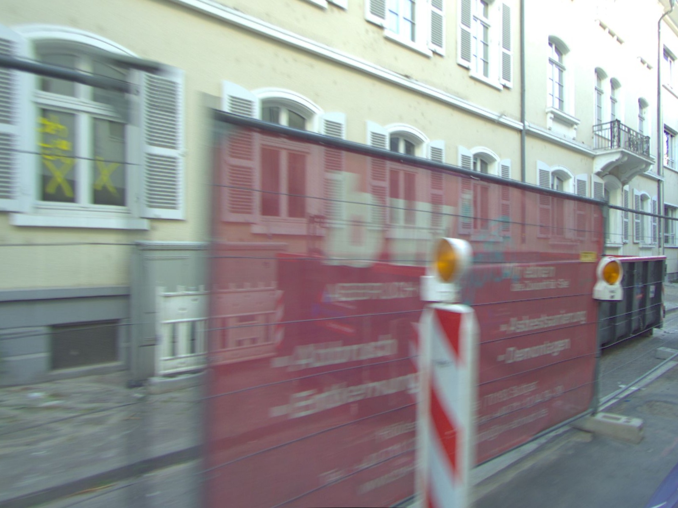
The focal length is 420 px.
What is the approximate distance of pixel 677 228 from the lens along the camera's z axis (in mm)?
21873

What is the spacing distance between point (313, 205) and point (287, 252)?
0.70 ft

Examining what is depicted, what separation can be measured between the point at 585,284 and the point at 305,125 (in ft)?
9.57

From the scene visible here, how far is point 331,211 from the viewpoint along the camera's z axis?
1.75 m

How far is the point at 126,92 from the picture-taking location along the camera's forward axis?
1331mm

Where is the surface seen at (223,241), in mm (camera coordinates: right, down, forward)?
(-403, -41, 1496)

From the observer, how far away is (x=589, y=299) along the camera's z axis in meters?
3.48

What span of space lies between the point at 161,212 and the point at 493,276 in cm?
203

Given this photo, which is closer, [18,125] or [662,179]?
[18,125]

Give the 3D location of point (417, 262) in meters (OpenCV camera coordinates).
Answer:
(0.39, 0.04, 2.08)

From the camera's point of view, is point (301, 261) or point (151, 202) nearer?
point (151, 202)

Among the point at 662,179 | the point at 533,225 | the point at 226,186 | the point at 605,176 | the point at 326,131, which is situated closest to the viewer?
the point at 226,186

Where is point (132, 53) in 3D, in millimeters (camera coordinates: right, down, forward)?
(-652, -610, 1352)

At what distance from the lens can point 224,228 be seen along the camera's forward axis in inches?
60.5

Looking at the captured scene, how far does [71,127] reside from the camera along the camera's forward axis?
540 cm

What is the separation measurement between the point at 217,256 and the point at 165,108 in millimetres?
538

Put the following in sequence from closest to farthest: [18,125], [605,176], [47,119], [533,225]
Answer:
[533,225] < [18,125] < [47,119] < [605,176]

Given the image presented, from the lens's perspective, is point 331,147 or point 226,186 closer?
point 226,186

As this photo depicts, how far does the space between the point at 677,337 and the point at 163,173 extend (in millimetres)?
9090

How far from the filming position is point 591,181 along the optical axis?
14093mm

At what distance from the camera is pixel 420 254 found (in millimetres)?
2096

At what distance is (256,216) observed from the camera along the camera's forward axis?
1.72m

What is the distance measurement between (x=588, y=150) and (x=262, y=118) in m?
15.5
